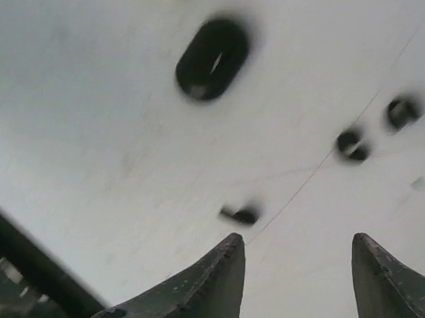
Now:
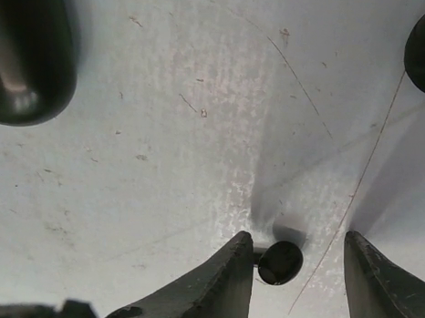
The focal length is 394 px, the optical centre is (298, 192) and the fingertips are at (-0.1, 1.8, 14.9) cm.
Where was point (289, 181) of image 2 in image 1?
[269, 178]
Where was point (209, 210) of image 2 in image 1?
[224, 179]
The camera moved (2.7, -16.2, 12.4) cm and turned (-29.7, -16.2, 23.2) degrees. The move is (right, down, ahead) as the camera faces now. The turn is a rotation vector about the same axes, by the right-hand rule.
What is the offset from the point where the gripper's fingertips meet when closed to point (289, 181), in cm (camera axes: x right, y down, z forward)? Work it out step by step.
Match in image 1: (269, 178)
Lens distortion: small
Without the rotation = (269, 178) rotated by (29.7, 16.2, -23.2) degrees = (334, -58)
Shift in y = -58 - 181 = -239 px
Pixels from centre = -58 - 192 = -250 px
Depth = (focal length * move down - pixels from centre * move ahead) / shift = (394 * (-16.2) - (-250) * 12.4) / (-239) = (-6382.8 - (-3100)) / (-239) = -3282.8 / (-239) = 13.7 cm
Right of the camera = (x - centre x) * depth / focal length = (289 - 298) * 13.7 / 394 = -0.3 cm
Down from the camera = (y - centre y) * depth / focal length = (181 - 192) * 13.7 / 394 = -0.4 cm
Offset = (right, down, depth) - fingertips = (-0.3, -0.4, 13.7) - (-0.1, 1.8, 14.9) = (-0.2, -2.2, -1.2) cm
Between the fingers? no
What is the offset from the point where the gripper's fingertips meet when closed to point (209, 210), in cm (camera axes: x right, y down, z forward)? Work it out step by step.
Match in image 1: (224, 179)
Lens distortion: small
Without the rotation = (224, 179) rotated by (29.7, 16.2, -23.2) degrees = (288, -30)
Shift in y = -30 - 210 = -240 px
Pixels from centre = -30 - 192 = -222 px
Depth = (focal length * move down - pixels from centre * move ahead) / shift = (394 * (-16.2) - (-222) * 12.4) / (-240) = (-6382.8 - (-2752.8)) / (-240) = -3630 / (-240) = 15.1 cm
Right of the camera = (x - centre x) * depth / focal length = (209 - 298) * 15.1 / 394 = -3.4 cm
Down from the camera = (y - centre y) * depth / focal length = (210 - 192) * 15.1 / 394 = 0.7 cm
Offset = (right, down, depth) - fingertips = (-3.4, 0.7, 15.1) - (-0.1, 1.8, 14.9) = (-3.3, -1.1, 0.2) cm
Between the fingers? maybe
